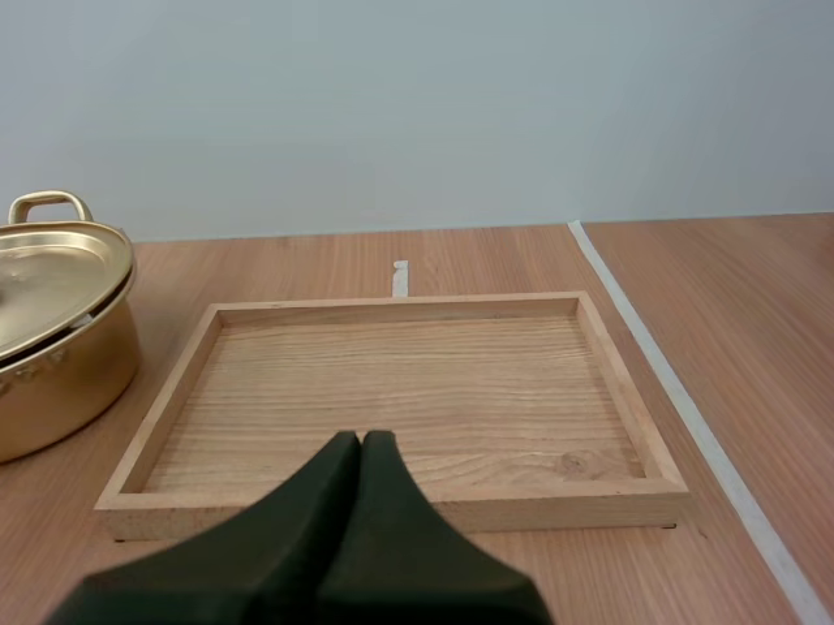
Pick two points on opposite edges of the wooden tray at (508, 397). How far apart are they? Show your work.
Physical span ~ 25.9 cm
Edge pixels: (142, 423), (645, 408)
Apparent span = sqrt((645 - 142)**2 + (423 - 408)**2) = 503 px
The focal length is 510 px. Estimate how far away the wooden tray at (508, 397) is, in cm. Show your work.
Distance from the camera = focal length * physical span / apparent span = 510 * 25.9 / 503 = 26.3 cm
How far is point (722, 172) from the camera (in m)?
0.452
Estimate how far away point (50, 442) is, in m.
0.275
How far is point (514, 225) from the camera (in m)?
0.478
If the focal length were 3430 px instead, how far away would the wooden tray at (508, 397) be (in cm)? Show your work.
Distance from the camera = focal length * physical span / apparent span = 3430 * 25.9 / 503 = 176.6 cm
